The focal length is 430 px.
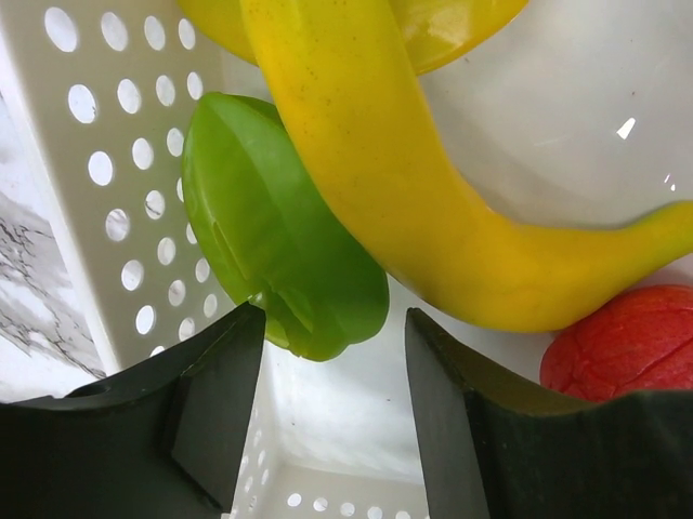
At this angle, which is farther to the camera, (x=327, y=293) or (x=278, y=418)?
(x=278, y=418)

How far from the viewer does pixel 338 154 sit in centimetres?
9.3

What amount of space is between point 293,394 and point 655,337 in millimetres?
161

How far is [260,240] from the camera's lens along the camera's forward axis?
0.427 ft

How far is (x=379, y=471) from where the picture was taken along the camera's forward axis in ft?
0.773

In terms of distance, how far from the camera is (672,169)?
137mm

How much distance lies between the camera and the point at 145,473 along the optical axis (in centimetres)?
6.5

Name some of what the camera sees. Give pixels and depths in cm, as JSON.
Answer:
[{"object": "yellow banana", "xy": [410, 205], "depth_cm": 10.2}]

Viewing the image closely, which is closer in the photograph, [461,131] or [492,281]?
[492,281]

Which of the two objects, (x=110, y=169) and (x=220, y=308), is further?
(x=220, y=308)

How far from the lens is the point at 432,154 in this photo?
0.100 m

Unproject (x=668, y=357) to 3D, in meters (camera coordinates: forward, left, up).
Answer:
(0.118, -0.090, -0.026)

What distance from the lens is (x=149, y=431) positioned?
0.066m

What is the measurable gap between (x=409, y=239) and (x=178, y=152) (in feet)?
0.258

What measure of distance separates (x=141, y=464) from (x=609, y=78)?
0.157 m

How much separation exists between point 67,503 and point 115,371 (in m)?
0.069

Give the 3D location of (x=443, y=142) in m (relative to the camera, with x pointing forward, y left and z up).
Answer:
(0.148, -0.033, 0.043)

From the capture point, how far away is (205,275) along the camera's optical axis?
15.3 cm
